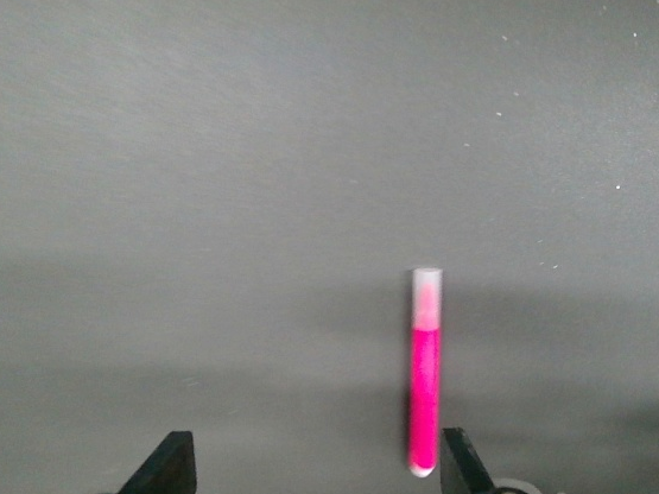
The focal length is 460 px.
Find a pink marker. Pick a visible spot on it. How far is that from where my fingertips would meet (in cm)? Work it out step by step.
Where the fingertips would meet: at (319, 463), depth ≈ 16.4 cm
Pink marker: at (428, 278), depth ≈ 27.4 cm
Forward = object depth − fingertip depth = 27.4 − 16.4 = 11.0 cm
Right of the fingertips ≈ 5.8 cm
Down from the fingertips ≈ -6.8 cm
Straight-line distance = √(forward² + right² + down²) = √(11.0² + 5.8² + (-6.8)²) = 14.2 cm
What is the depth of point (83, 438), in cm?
29.1
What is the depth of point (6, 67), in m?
0.246
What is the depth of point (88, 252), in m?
0.268
